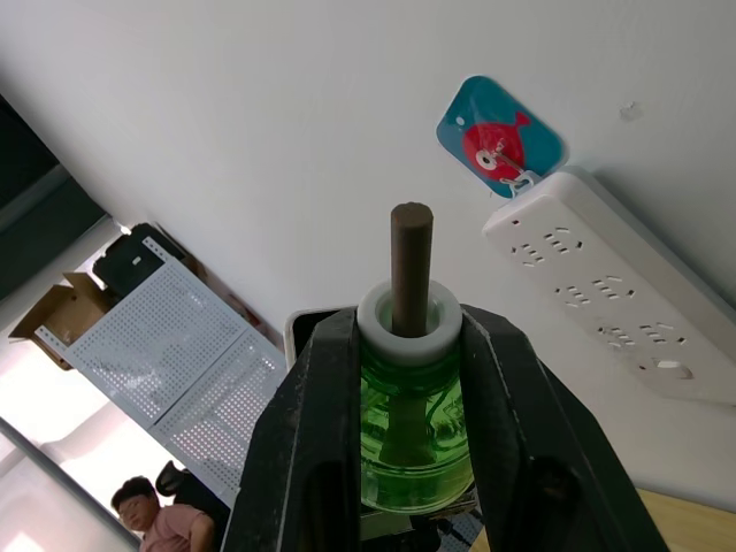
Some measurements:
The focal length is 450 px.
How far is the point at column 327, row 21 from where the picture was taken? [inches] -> Depth: 11.9 inches.
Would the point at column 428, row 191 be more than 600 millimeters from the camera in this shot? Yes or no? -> No
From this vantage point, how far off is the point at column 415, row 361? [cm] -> Roughly 8.4 centimeters from the viewpoint.
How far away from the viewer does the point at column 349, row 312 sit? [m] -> Roughly 0.092 meters.
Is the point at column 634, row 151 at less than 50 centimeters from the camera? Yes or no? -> Yes
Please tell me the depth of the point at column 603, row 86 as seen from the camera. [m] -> Depth: 0.212 meters.
